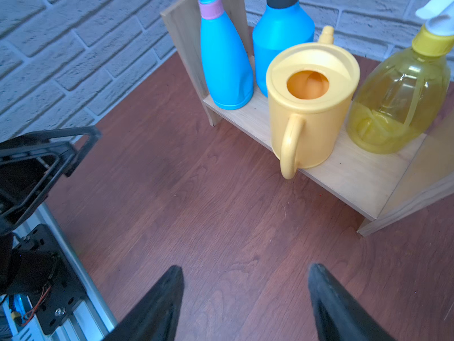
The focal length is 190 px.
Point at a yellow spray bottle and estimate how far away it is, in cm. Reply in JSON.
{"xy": [400, 96], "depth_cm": 20.2}
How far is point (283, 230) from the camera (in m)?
0.331
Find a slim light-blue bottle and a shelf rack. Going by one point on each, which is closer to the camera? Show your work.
Slim light-blue bottle: at (224, 56), depth ≈ 28.3 cm
Shelf rack: at (443, 160), depth ≈ 15.9 cm
Depths: 15.9 < 28.3
Closer to the camera: shelf rack
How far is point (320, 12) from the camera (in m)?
0.495
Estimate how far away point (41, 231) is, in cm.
39.5
